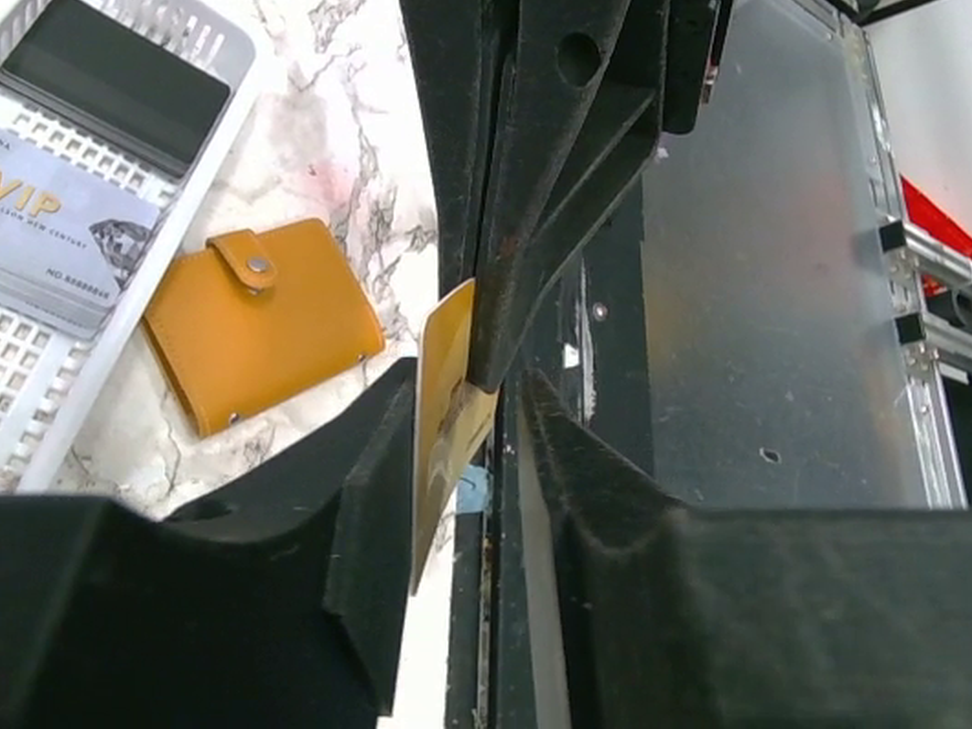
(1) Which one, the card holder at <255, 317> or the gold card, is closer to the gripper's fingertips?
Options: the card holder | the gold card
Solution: the gold card
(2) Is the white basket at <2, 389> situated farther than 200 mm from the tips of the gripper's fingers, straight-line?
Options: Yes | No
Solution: Yes
